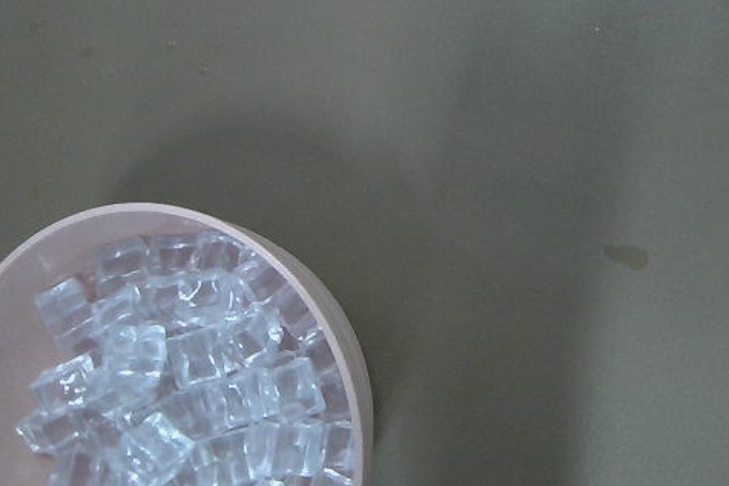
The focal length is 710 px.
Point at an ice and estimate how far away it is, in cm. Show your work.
Location: (155, 446)
Endpoints: (130, 431), (173, 474)
Size in pixels = √((173 − 130)² + (474 − 431)²) = 61 px
Real size ≈ 2.7 cm
Distance = focal length × real size ÷ size in pixels = 710 × 2.7 ÷ 61 = 31.4 cm
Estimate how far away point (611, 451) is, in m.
0.354
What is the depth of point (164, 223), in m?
0.328
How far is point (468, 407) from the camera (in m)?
0.369
